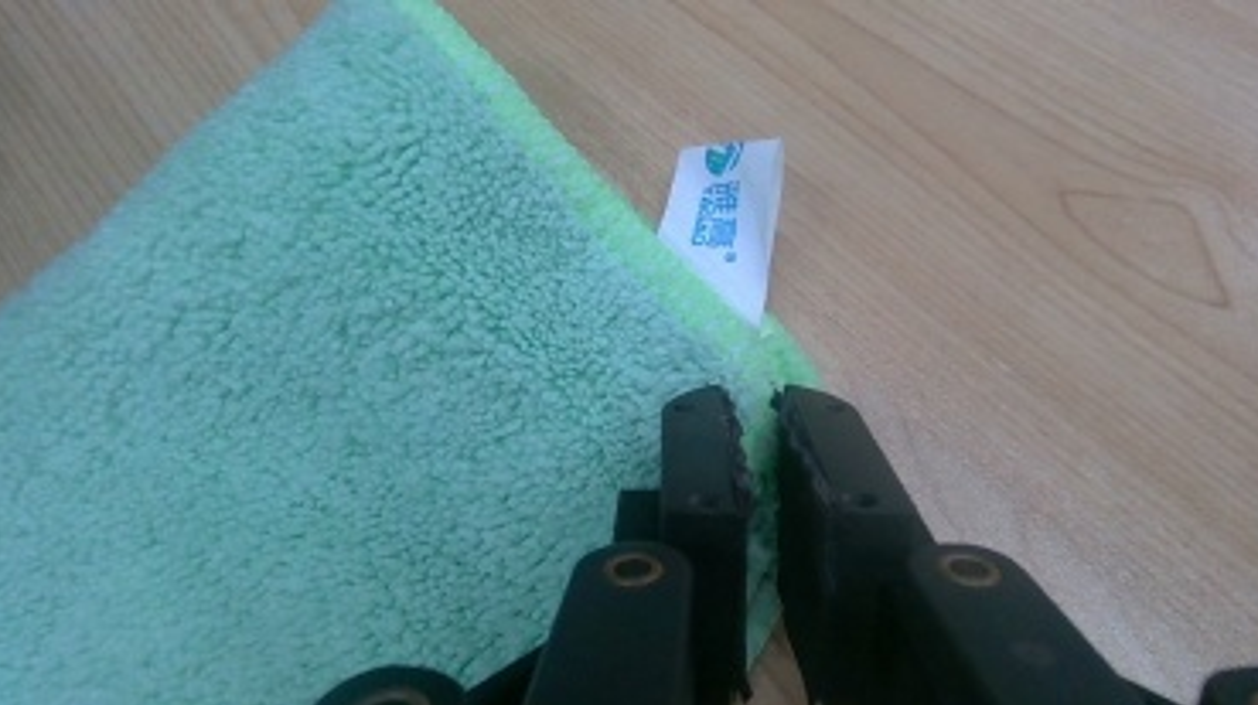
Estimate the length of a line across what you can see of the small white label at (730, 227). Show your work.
Actual size ≈ 1.7 cm
Endpoints: (663, 218), (775, 233)
Apparent size = √((775 − 663)² + (233 − 218)²) = 113 px
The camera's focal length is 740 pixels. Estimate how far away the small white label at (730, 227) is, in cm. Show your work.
Distance from the camera = focal length × actual size ÷ apparent size = 740 × 1.7 ÷ 113 = 11.1 cm
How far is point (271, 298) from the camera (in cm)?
9.7
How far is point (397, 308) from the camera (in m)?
0.097
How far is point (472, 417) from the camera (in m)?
0.095
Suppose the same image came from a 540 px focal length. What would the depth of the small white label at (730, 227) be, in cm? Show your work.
Distance from the camera = focal length × actual size ÷ apparent size = 540 × 1.7 ÷ 113 = 8.1 cm
